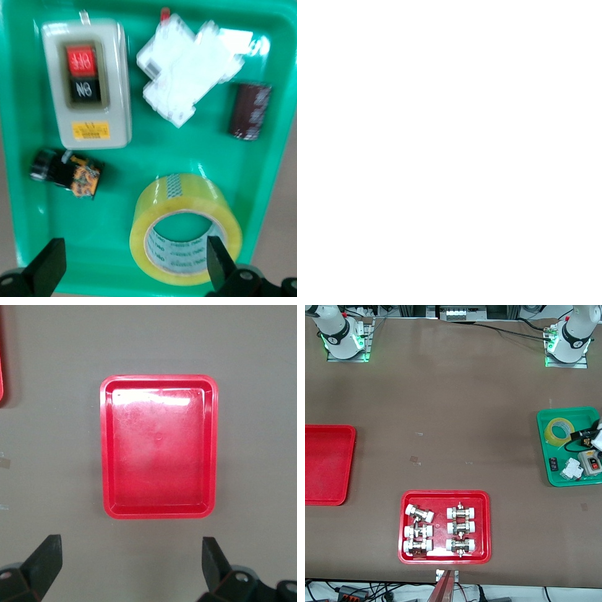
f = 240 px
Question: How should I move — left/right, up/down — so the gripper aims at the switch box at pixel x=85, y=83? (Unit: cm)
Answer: Left: 4.0 centimetres; up: 11.1 centimetres.

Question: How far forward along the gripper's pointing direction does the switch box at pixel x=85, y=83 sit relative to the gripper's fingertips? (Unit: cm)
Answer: 2.6 centimetres.

